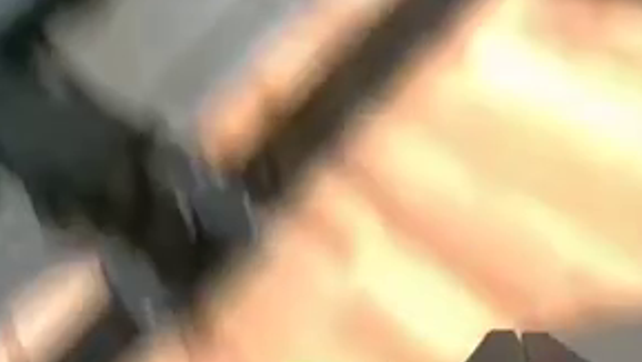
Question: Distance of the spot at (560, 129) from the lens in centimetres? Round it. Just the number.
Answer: 47

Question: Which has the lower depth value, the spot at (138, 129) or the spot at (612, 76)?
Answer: spot at (612, 76)

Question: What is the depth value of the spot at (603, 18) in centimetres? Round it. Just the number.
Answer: 51

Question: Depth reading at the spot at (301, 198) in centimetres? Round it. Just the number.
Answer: 59

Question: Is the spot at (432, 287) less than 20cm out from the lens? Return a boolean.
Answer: False

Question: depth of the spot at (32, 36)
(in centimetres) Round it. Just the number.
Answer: 83

